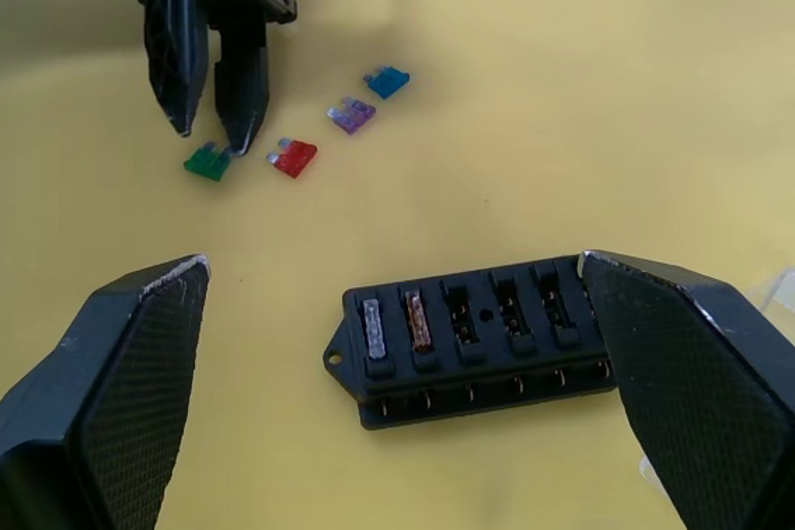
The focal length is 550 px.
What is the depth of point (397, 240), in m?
0.240
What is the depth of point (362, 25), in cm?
31.1
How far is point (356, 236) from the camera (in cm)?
24.1
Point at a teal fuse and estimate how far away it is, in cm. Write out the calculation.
Location: (387, 80)
Opposite edges: (371, 89), (406, 71)
Size in pixels = sqrt((406 - 371)**2 + (89 - 71)**2) = 39 px
Real size ~ 2.1 cm
Depth = focal length * real size / size in pixels = 550 * 2.1 / 39 = 29.6 cm
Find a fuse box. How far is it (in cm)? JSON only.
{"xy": [480, 341], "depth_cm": 18.6}
